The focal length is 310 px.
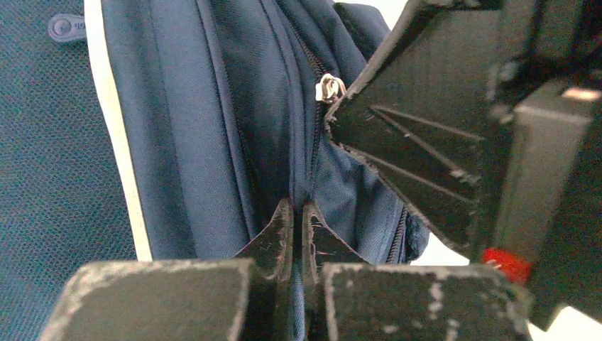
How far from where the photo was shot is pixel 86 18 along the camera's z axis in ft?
0.445

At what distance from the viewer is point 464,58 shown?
0.064 metres

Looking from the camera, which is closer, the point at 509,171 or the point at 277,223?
the point at 509,171

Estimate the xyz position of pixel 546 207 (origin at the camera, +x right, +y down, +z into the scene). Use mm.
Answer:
(35, 5, 44)

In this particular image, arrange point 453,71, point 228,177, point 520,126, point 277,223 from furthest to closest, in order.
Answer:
point 228,177 → point 277,223 → point 453,71 → point 520,126

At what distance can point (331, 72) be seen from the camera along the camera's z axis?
0.136 m

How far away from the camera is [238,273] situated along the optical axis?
0.112 ft

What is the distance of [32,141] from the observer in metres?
0.145

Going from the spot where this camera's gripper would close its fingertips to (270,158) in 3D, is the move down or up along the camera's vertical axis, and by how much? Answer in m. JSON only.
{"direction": "up", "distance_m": 0.024}

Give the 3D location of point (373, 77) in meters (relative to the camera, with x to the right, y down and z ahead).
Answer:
(0.021, -0.028, 0.091)

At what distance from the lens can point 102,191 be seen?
0.148 meters

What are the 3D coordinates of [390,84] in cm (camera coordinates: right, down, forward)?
(2.5, -2.5, 8.8)

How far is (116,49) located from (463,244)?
154 millimetres

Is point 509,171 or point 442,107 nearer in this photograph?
point 509,171

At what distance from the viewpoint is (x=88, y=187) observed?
14.7 centimetres

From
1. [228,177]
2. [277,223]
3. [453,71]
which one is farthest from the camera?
[228,177]

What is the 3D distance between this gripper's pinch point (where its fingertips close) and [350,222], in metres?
0.034

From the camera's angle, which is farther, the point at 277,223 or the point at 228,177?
the point at 228,177

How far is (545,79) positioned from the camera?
0.043 m

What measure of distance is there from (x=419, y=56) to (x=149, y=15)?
124 millimetres

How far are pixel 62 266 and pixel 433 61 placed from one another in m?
0.178

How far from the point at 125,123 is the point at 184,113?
0.026 metres

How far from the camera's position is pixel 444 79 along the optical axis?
71 mm

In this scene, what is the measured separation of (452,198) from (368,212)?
0.082 m

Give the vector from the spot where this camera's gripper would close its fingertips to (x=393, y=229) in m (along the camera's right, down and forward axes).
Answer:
(0.051, 0.014, 0.015)

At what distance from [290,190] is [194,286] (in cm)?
10.6

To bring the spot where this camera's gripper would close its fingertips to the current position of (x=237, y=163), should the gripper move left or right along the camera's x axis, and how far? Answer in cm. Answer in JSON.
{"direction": "left", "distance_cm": 2.6}
